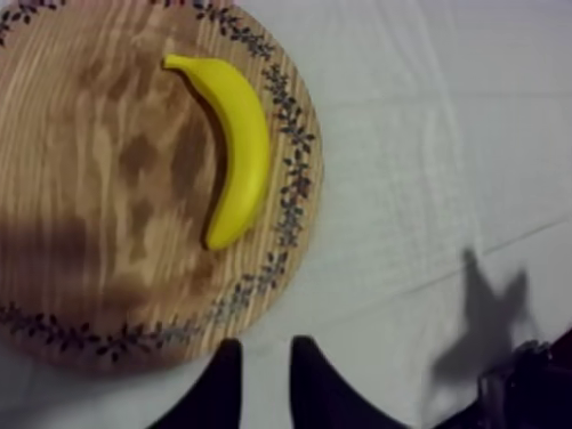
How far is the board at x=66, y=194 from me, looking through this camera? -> 0.305m.
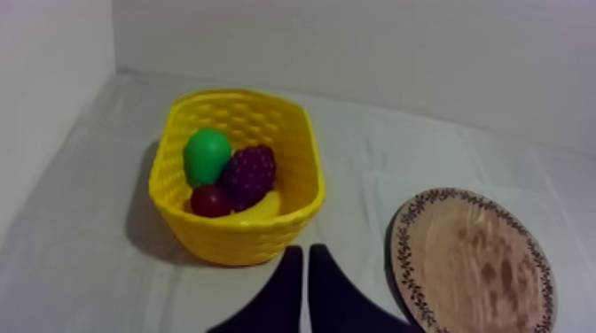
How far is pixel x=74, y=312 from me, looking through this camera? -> 0.305m.
